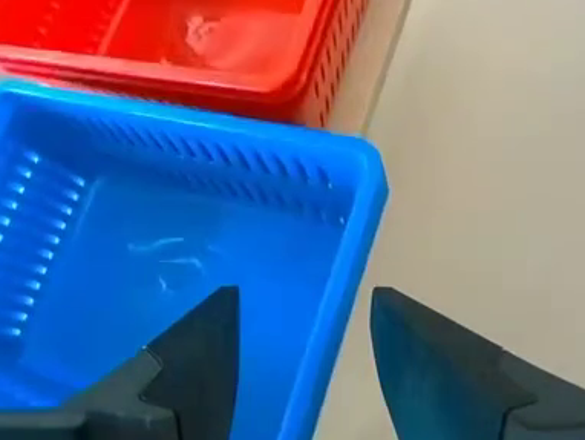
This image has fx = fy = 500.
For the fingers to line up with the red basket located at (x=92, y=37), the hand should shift 100 mm left.
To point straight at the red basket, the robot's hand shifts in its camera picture up.
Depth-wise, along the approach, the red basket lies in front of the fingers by 181 mm.
